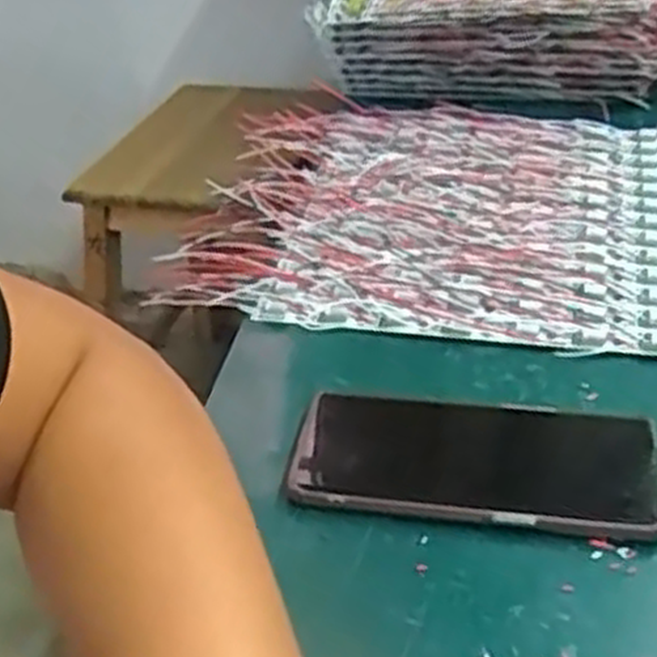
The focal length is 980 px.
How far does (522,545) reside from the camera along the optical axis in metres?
0.414

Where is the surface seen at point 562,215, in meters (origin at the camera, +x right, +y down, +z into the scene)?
(0.148, -0.071, 0.631)

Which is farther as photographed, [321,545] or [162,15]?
[162,15]

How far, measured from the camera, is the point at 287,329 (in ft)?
1.834

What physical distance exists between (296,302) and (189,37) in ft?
3.273

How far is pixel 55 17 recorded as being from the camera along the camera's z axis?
5.048 ft

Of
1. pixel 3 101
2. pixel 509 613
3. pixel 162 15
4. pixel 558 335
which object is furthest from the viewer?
pixel 3 101

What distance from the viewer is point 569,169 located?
2.213 ft

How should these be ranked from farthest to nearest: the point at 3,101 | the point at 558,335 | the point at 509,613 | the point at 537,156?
the point at 3,101 → the point at 537,156 → the point at 558,335 → the point at 509,613

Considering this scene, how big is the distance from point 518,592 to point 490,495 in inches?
1.84

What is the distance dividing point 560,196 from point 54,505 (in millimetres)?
442

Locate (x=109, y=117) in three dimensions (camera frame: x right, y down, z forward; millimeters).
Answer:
(-350, -336, 1594)

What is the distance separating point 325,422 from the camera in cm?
46.8

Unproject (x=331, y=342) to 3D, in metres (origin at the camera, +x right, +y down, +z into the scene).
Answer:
(0.002, 0.008, 0.547)

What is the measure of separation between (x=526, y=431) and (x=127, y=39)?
1.217m

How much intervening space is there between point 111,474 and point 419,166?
1.454ft

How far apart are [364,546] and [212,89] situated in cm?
117.5

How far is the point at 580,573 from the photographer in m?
0.399

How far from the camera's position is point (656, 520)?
41.0 cm

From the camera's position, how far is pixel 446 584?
397 mm

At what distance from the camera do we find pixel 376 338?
0.545 m

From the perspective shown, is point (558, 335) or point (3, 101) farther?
point (3, 101)

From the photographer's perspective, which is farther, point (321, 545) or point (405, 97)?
point (405, 97)
